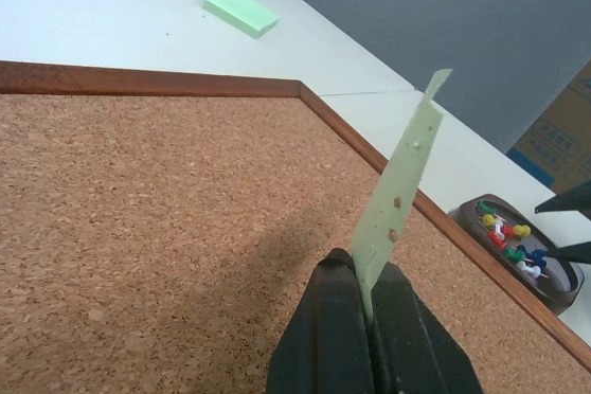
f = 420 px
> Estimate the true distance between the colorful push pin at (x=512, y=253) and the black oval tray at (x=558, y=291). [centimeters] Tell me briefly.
3.7cm
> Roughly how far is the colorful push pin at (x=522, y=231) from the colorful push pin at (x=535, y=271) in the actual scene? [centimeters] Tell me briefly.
roughly 4.2cm
